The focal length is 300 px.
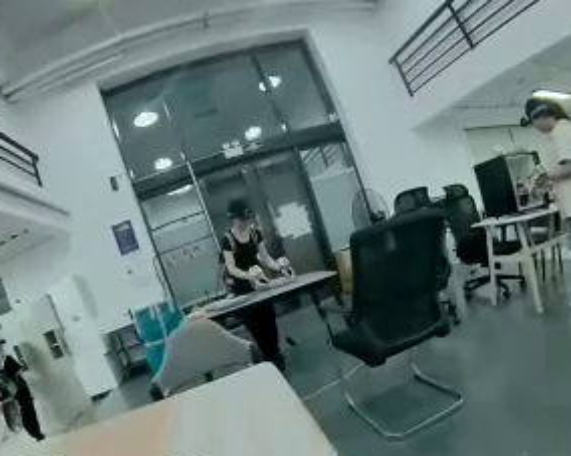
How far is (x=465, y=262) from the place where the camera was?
9.943 ft

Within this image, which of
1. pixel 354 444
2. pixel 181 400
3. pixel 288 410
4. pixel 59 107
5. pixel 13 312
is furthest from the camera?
pixel 59 107

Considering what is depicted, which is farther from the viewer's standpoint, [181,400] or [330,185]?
[330,185]

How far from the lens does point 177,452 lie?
0.35 meters

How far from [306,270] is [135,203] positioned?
2784 mm

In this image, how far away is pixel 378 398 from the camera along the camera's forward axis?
158.1 centimetres

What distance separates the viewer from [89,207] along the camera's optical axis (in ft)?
13.25

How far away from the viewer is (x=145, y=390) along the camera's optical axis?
2.87 m

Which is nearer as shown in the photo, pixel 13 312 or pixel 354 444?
pixel 354 444

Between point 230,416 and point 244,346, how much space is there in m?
0.91

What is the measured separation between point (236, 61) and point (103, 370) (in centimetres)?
537.0

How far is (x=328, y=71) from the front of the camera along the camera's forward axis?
5.15 meters

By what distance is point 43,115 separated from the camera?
4099 mm

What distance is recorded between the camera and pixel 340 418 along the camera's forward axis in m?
1.49

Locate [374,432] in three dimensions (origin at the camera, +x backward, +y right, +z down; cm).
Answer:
(-127.6, 49.2, 98.6)

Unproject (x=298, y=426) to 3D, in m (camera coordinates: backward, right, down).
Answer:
(-0.358, 0.026, 0.269)

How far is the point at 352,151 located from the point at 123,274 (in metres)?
4.08

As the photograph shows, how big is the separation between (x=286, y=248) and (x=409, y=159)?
98.75 inches

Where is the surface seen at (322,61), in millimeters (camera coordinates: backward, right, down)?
(-5181, 652, -2795)

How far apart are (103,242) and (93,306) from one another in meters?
0.95

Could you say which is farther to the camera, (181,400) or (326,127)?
(326,127)

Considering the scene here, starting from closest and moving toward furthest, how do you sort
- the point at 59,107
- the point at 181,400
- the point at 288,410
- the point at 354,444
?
the point at 288,410 → the point at 181,400 → the point at 354,444 → the point at 59,107

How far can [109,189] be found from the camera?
4.17m
